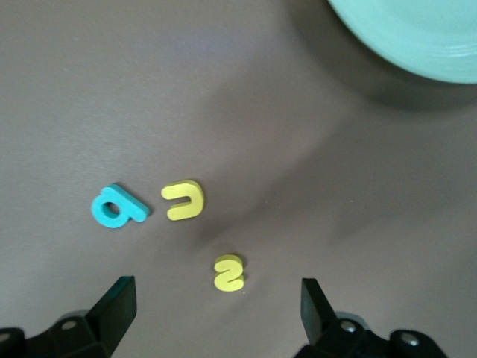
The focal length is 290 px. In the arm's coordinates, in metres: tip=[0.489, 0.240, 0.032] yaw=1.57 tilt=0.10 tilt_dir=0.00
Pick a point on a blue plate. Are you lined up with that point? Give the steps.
Blue plate: at (426, 36)
Spot straight below the gripper: (224, 254)
Offset right in the image ≈ 0.120 m
Offset up in the image ≈ 0.138 m
Image right, in the arm's axes = (cos(yaw), sin(yaw)) = (cos(1.57), sin(1.57)) = (0.001, 1.000)
Image up, in the arm's axes = (-sin(yaw), cos(yaw)) = (-1.000, 0.001)
Move = offset right · image right + offset up · image up = 0.120 · (0.001, 1.000) + 0.138 · (-1.000, 0.001) = (-0.138, 0.120) m
New position = tip + move = (0.489, 0.240) + (-0.138, 0.120) = (0.351, 0.360) m
Distance to move = √((-0.138)² + 0.120²) = 0.183 m
Lined up (within 0.02 m)? 0.183 ≥ 0.02, so no
